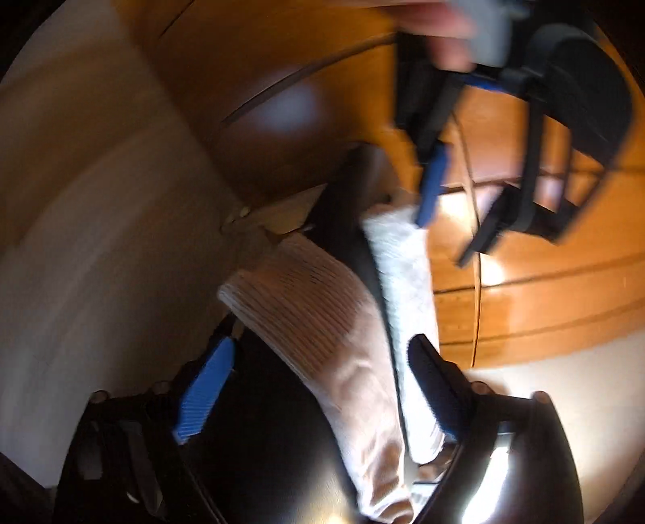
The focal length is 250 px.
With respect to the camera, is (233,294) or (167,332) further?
(167,332)

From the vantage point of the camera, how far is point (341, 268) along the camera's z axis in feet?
0.55

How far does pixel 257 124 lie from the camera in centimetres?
60.5

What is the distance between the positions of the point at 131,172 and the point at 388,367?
0.69m

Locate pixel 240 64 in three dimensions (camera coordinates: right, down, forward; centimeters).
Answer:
(-21.1, -55.7, 47.0)

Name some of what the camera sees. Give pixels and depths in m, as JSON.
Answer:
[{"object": "white knit", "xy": [407, 290], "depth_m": 0.214}, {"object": "beige sleeve", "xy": [323, 343], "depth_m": 0.129}]

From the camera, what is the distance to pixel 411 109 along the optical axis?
106 mm

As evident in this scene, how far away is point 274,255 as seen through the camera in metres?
0.17

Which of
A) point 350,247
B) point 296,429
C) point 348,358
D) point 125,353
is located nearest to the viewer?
point 296,429

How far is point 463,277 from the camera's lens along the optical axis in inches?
29.68

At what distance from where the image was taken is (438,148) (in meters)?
0.11

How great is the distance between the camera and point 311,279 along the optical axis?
0.504ft

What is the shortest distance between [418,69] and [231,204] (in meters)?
0.76

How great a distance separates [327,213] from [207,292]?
537 millimetres

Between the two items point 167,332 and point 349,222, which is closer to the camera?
point 349,222

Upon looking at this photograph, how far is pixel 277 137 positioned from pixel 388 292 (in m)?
0.59

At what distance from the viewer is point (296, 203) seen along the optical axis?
1.937 feet

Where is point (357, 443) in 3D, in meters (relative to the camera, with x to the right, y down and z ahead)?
(0.024, 0.108, 0.128)
